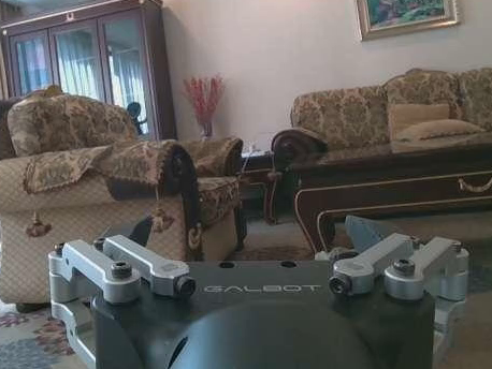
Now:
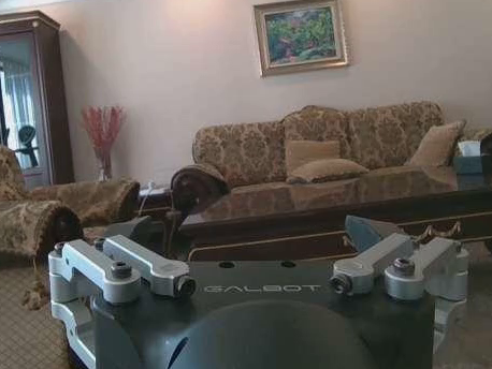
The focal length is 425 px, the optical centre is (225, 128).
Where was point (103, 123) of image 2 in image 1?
[204, 93]
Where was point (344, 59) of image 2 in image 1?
[453, 18]
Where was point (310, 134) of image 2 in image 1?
[416, 98]
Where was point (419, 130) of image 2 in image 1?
out of view
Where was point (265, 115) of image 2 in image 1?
[366, 80]
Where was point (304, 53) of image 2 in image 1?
[408, 13]
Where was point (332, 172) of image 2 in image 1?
[441, 132]
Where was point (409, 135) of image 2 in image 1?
out of view
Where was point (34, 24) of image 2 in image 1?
[141, 1]
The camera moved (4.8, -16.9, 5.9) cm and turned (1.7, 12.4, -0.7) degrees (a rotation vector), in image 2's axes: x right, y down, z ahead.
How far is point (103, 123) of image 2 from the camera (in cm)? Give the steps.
Match in image 1: (204, 93)
Lens distortion: small
Corrected for the turn = (204, 93) rotated by (-1.7, -12.4, 0.7) degrees = (110, 104)
Disparity in y = 104 - 123 = -19 px
Pixels from centre = 104 - 128 = -24 px
Depth = (focal length × move down - pixels from centre × move ahead) / disparity = (425 × (-16.9) - (-24) × 5.9) / (-19) = (-7182.5 - (-141.6)) / (-19) = -7040.9 / (-19) = 370.6 cm
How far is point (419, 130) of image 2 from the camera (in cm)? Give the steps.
Match in image 1: out of view, so can't triangulate
Estimated depth ≈ 334.6 cm
